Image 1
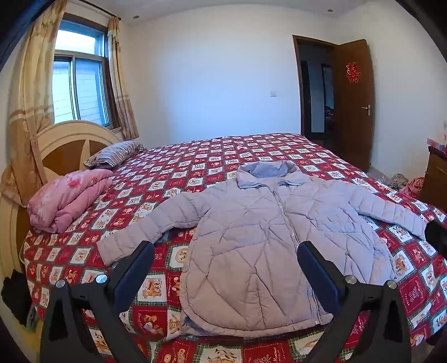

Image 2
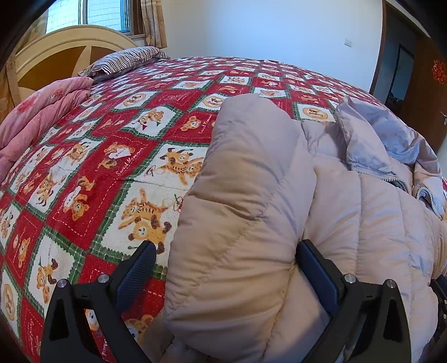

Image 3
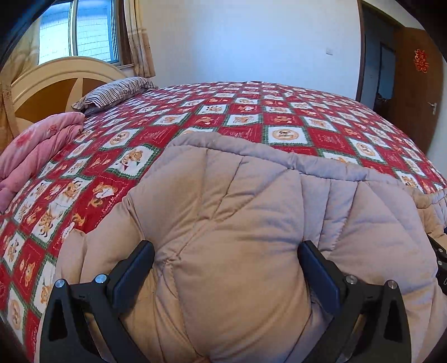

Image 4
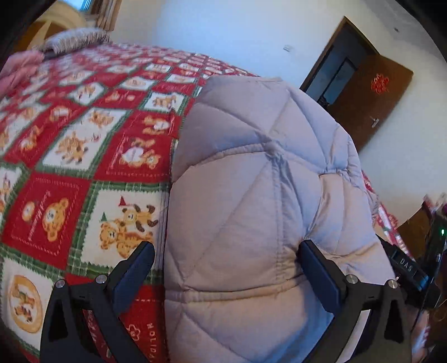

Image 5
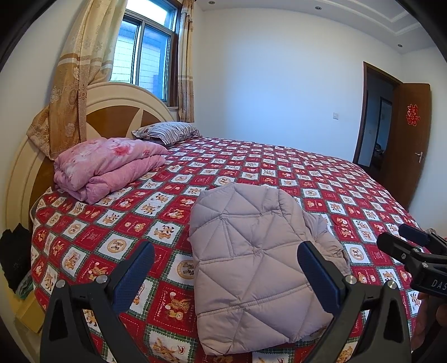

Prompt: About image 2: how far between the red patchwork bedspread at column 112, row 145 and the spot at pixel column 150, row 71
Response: Just about 67.7 centimetres.

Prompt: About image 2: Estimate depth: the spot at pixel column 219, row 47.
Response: That's 136.3 centimetres.

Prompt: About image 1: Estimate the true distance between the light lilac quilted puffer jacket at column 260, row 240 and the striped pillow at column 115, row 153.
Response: roughly 137.1 centimetres

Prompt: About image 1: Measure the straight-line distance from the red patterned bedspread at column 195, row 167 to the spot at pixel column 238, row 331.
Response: Somewhere around 84.4 centimetres.

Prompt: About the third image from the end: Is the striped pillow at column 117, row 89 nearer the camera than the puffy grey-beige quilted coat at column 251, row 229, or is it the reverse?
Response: The puffy grey-beige quilted coat is closer to the camera.

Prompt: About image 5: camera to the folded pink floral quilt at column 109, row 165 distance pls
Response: I'd say 56.5 centimetres.

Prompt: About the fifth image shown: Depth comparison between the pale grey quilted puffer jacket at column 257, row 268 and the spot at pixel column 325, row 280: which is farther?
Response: The pale grey quilted puffer jacket at column 257, row 268 sits farther back.

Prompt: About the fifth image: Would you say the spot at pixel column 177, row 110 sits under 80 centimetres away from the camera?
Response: No

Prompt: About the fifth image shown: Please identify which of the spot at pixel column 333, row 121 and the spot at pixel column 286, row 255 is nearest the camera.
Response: the spot at pixel column 286, row 255

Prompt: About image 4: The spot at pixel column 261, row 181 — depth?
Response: Close to 10.4 centimetres.

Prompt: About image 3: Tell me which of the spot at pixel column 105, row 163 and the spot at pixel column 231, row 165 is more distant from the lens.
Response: It's the spot at pixel column 105, row 163.

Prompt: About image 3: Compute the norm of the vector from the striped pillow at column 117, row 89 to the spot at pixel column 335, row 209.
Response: That's roughly 124.3 centimetres.

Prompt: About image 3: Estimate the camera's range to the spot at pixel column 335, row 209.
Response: Its depth is about 10.2 centimetres.

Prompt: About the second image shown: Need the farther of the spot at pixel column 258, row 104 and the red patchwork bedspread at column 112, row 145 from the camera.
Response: The red patchwork bedspread at column 112, row 145 is more distant.

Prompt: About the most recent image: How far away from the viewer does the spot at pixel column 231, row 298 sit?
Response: About 20.2 centimetres.

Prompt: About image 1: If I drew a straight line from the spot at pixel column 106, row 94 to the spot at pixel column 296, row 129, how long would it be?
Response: About 271.3 centimetres apart.

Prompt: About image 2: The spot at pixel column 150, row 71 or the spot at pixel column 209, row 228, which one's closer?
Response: Closer: the spot at pixel column 209, row 228

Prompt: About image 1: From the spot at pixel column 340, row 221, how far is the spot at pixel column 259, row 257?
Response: They're about 23.5 centimetres apart.

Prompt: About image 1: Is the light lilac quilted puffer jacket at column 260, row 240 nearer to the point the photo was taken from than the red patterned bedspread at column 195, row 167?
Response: Yes

